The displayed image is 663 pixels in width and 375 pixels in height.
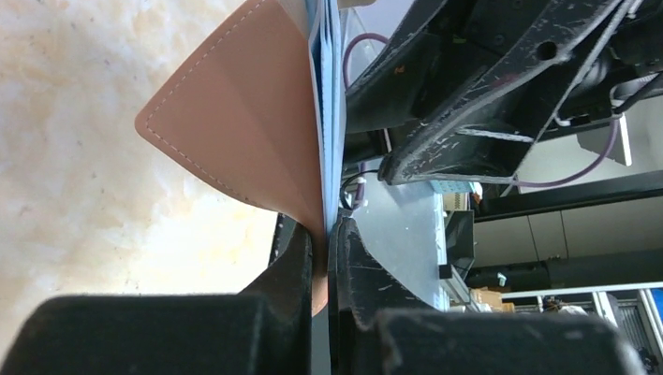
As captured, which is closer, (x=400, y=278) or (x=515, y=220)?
(x=400, y=278)

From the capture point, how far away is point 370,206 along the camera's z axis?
21.53 inches

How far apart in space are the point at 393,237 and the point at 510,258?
4231 mm

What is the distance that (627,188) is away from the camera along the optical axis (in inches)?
148.39

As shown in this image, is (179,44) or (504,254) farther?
(504,254)

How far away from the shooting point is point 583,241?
4.043m

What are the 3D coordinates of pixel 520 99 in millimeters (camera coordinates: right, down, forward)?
(88, -41, 188)

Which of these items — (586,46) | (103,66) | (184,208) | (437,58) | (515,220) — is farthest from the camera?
(515,220)

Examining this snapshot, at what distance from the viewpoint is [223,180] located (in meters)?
0.136

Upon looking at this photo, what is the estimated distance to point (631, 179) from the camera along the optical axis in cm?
383.4

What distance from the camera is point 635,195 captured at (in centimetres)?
373.0

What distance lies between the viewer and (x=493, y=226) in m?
4.280

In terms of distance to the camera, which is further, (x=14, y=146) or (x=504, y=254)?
(x=504, y=254)

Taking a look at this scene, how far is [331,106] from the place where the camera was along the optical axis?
131 mm

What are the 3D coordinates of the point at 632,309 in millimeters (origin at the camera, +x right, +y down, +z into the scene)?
(2418, 977, 3262)

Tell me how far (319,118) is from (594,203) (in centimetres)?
451.3

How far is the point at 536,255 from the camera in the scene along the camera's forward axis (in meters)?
4.257

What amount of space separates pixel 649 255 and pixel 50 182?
188.69 inches

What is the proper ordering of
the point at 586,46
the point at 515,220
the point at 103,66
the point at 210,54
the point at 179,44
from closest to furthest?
1. the point at 210,54
2. the point at 586,46
3. the point at 103,66
4. the point at 179,44
5. the point at 515,220

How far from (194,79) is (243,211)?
0.198 metres

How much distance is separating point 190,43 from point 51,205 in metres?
0.159

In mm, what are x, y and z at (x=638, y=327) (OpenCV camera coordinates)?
(2409, 1103, 3195)

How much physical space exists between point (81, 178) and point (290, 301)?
0.574 feet
